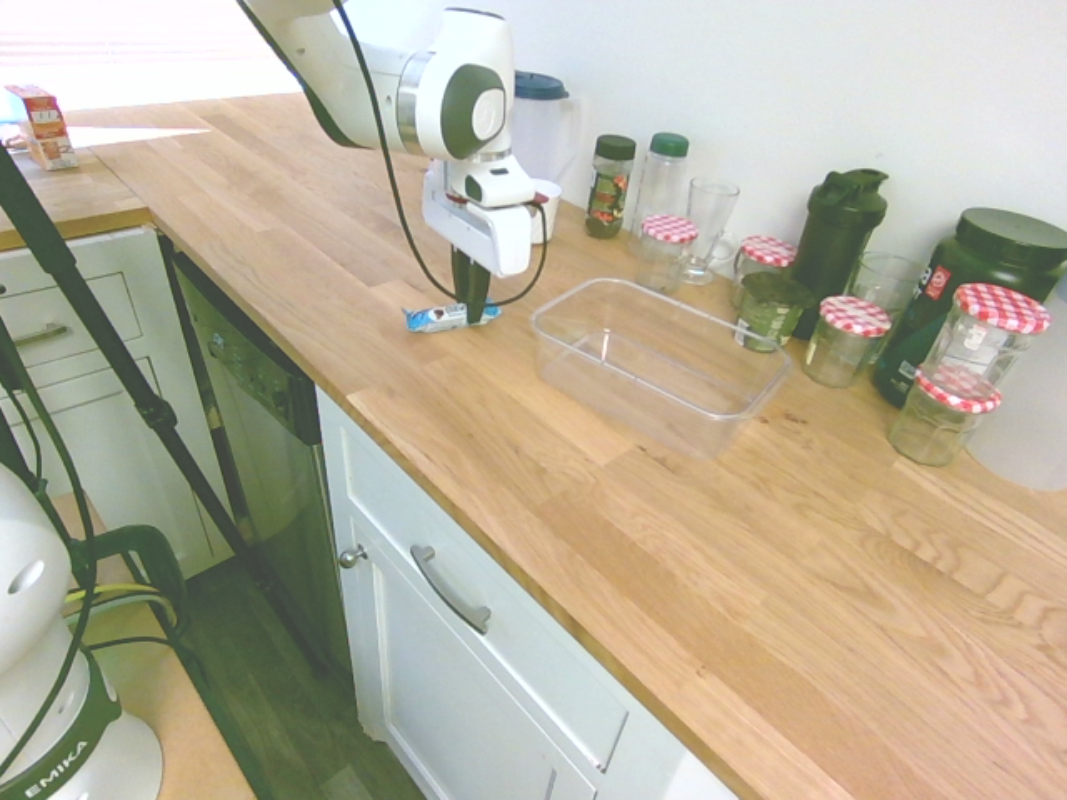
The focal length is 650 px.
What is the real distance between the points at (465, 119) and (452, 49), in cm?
7.0
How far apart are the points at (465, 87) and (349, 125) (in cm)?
12.4
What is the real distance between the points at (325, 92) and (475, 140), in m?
0.14
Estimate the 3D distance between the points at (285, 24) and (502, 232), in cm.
27.9
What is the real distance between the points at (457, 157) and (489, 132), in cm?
4.2
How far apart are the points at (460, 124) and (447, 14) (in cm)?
12.9
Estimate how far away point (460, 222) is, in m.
0.77
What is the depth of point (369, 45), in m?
0.61
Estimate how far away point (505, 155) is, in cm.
71.8
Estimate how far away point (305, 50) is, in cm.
54.4
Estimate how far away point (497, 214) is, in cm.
69.7
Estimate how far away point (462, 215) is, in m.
0.77
